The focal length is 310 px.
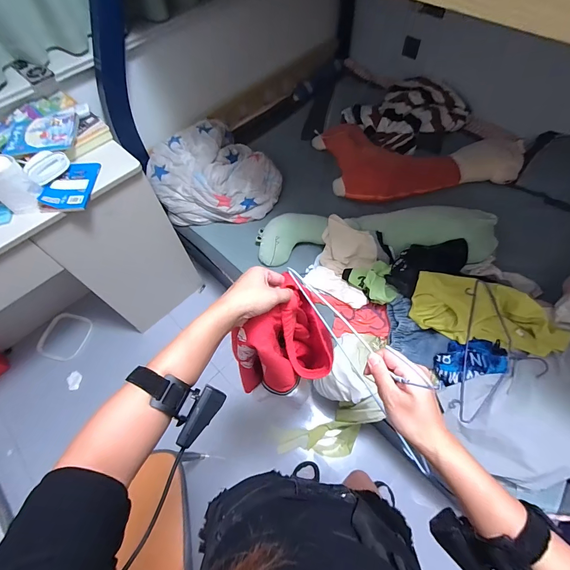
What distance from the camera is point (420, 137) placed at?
4.948 ft

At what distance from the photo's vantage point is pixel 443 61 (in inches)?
63.29

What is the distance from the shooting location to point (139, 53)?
3.806ft

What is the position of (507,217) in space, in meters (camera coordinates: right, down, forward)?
(0.984, -0.299, 1.385)

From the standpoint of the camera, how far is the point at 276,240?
1.219 meters

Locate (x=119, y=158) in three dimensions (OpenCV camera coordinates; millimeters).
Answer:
(-520, -396, 983)

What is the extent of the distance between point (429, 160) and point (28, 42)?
1547mm

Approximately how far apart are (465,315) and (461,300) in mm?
50

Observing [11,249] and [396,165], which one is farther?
[396,165]

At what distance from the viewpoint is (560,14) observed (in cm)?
37.3

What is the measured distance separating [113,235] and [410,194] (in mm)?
1188

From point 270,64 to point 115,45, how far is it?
773 mm

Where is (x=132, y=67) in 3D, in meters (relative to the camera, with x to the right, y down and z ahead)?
(-0.564, -0.804, 1.158)

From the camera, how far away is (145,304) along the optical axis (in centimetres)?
136.7

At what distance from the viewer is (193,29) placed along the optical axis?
1275mm

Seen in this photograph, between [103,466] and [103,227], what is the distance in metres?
0.922

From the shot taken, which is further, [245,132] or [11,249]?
[245,132]

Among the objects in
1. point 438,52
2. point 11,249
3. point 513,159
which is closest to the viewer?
point 11,249

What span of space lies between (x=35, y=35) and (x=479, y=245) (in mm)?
1681

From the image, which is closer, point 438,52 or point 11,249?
point 11,249

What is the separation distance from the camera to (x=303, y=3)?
1474mm

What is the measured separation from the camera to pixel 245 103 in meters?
1.621

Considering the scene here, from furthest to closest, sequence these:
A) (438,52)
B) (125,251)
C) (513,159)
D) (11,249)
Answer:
(438,52)
(513,159)
(125,251)
(11,249)
